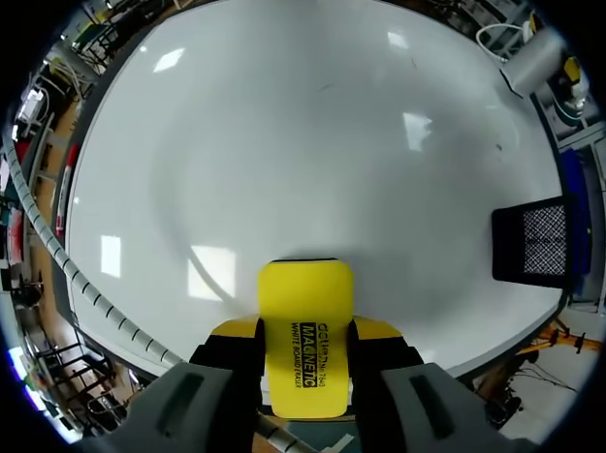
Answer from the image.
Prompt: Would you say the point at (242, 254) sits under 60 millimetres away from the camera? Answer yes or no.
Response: no

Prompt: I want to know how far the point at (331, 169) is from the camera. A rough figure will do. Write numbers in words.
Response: one hundred forty millimetres

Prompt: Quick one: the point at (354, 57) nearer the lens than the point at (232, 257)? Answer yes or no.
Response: no

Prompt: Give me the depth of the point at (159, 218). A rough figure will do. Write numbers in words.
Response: one hundred thirty-six millimetres

